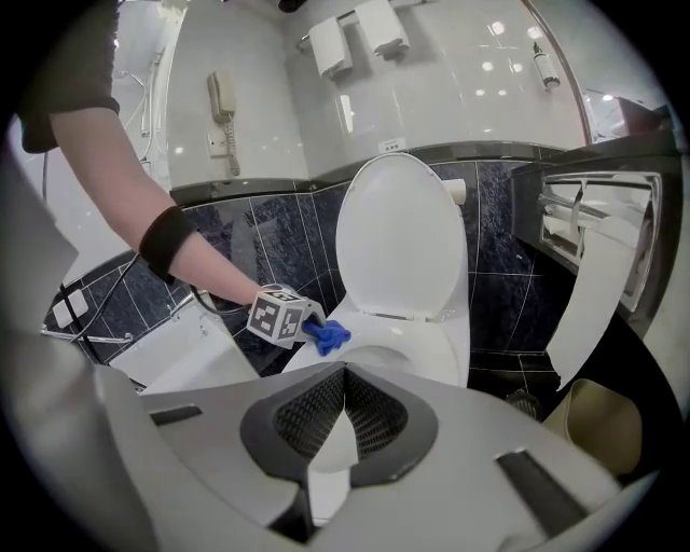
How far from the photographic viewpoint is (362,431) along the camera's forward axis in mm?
81

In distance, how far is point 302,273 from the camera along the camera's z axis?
0.727 meters

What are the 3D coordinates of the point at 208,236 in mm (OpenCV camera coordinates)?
(-398, -128, 378)

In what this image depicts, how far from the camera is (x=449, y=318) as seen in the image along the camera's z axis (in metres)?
0.403

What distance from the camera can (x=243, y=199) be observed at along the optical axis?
0.455m

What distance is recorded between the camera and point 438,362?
28.5cm

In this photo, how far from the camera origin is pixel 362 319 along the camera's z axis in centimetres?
46.5

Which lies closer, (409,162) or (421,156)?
(409,162)

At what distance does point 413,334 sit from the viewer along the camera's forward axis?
37.1 centimetres

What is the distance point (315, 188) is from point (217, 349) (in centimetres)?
79.8

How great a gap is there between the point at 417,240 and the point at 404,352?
0.919ft

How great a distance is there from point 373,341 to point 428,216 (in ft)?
1.156

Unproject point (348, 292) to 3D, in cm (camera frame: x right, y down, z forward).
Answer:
(0.8, 3.8, 52.1)

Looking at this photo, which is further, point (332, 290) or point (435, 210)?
point (332, 290)

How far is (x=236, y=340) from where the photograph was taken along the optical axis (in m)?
0.468

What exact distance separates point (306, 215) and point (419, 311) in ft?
2.065

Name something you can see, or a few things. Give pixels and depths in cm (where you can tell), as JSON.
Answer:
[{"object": "lid", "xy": [400, 238], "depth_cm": 40.9}, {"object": "bin", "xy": [604, 426]}]

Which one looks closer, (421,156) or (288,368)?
(288,368)
